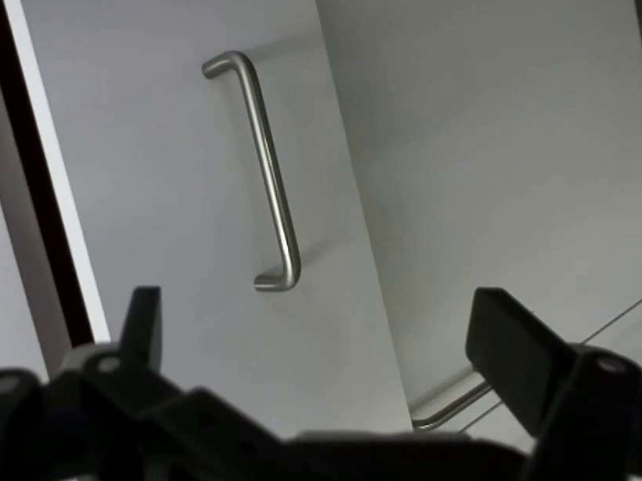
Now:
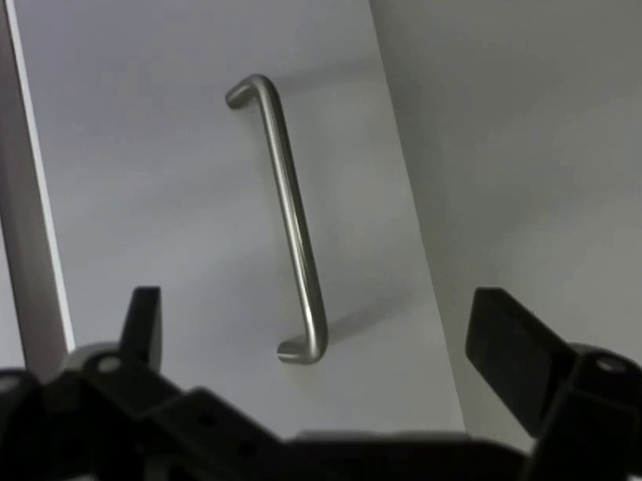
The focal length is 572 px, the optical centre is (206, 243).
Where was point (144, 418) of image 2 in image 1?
on the gripper
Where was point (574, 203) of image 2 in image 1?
[459, 146]
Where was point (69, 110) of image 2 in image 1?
[73, 83]
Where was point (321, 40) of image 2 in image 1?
[275, 13]
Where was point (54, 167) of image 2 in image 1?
[65, 136]
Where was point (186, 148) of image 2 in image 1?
[172, 114]
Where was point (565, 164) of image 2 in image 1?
[452, 113]
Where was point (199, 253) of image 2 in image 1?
[189, 206]
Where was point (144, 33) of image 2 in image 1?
[130, 9]
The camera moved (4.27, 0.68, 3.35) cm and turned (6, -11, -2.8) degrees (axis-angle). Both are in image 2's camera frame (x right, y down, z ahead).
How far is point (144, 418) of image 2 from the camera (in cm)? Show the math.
Same point in image 1: it moves with the camera, so can't triangulate
Depth by eye ≈ 9.3 cm
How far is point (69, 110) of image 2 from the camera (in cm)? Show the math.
Same point in image 1: (73, 83)
Lens distortion: small
Without the rotation = (73, 83) rotated by (-6, 11, 2.8) degrees = (193, 146)
Disparity in x = 193 - 69 = 124 px
Pixels from centre = 193 - 206 = -13 px
Depth = (focal length · move right - pixels from centre · move ahead) / disparity = (572 · 4.27 - (-13) · 3.35) / 124 = (2442.44 - (-43.55)) / 124 = 2485.99 / 124 = 20.0 cm
